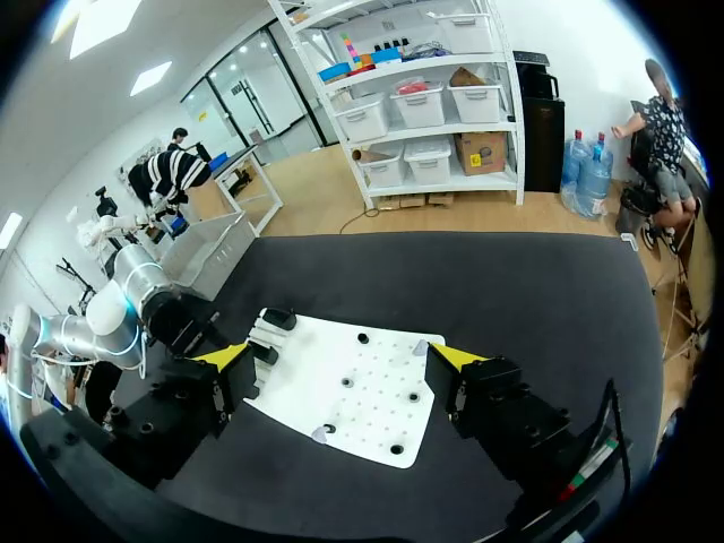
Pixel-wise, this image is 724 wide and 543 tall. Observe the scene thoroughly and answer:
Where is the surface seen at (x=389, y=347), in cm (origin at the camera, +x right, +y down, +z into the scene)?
(5.0, 10.0, 27.2)

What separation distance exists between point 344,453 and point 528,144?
5.665 feet

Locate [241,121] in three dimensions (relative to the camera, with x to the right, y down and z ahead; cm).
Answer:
(-181.9, -243.6, 327.0)

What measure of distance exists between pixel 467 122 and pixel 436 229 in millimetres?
703

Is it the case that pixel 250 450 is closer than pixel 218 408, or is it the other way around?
pixel 218 408

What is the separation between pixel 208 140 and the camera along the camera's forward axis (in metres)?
3.57

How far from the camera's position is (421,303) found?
0.30 m

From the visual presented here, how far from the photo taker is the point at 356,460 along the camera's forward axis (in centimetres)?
19.4

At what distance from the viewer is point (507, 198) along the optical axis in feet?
4.47

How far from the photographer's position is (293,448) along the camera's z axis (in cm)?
22.3

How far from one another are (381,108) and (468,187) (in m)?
0.74

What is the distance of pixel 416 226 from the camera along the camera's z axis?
1520mm

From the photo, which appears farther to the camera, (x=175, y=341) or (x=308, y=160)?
(x=308, y=160)

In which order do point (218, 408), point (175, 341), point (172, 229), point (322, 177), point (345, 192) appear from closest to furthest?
point (218, 408) → point (175, 341) → point (345, 192) → point (322, 177) → point (172, 229)

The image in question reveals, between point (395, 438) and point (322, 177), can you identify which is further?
point (322, 177)

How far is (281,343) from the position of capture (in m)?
0.33

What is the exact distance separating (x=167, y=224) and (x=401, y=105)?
3.38m

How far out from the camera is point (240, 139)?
3.54m

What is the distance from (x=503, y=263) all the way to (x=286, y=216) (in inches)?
87.35

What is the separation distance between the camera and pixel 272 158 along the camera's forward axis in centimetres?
384.7

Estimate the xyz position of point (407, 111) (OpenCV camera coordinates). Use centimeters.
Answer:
(33.5, -85.8, 111.8)

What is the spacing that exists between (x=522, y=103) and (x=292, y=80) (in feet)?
9.68

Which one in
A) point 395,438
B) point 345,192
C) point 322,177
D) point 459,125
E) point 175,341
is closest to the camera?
point 395,438
